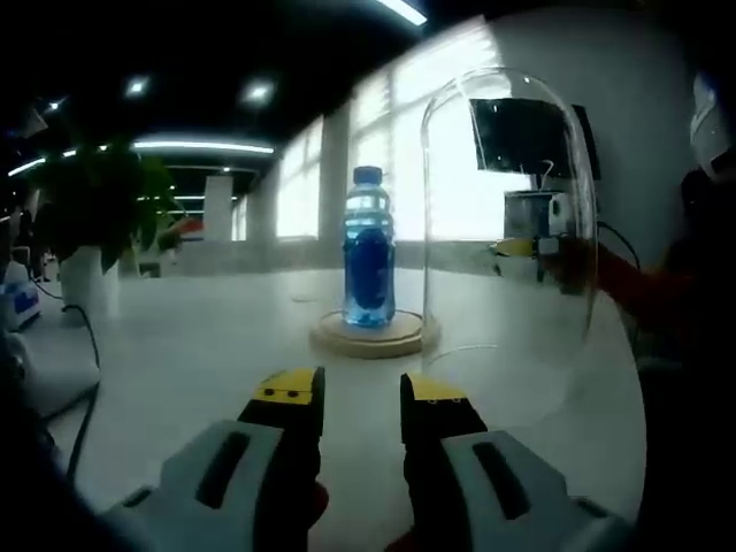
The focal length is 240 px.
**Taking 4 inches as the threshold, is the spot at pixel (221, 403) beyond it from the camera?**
Yep.

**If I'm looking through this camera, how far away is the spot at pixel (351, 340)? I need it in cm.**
27.9 centimeters.

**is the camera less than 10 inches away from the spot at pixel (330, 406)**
Yep.

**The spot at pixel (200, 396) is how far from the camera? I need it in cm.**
16.4 centimeters.

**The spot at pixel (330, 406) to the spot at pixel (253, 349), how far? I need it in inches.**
6.8 inches.

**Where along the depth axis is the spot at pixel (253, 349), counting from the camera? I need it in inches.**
11.6 inches.

